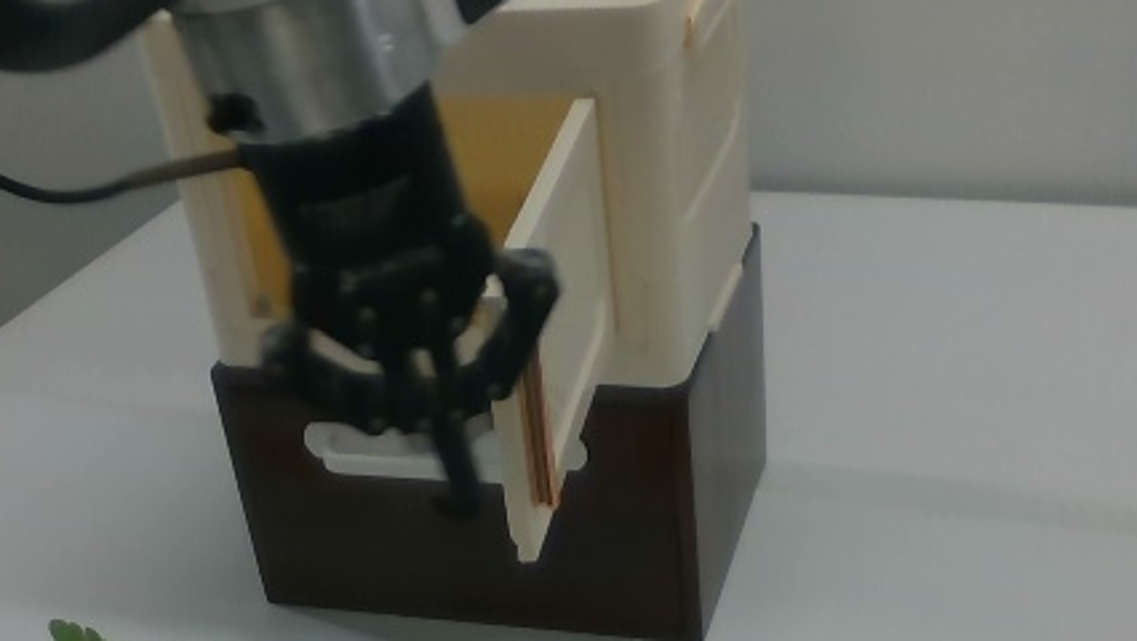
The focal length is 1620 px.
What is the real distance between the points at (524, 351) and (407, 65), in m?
0.132
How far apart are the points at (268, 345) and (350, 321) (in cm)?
3.8
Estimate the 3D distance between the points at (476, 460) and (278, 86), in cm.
19.1
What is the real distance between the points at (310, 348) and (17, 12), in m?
0.202
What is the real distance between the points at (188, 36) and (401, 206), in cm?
9.5
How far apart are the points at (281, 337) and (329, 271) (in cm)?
5.3
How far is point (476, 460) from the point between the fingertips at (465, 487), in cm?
1.9
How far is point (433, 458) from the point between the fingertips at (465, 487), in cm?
2.5
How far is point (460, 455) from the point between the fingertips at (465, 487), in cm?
2.6
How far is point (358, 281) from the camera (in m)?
0.630
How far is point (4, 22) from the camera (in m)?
0.482
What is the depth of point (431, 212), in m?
0.598
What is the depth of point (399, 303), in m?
0.636
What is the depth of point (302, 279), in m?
0.629
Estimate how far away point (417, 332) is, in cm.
64.4
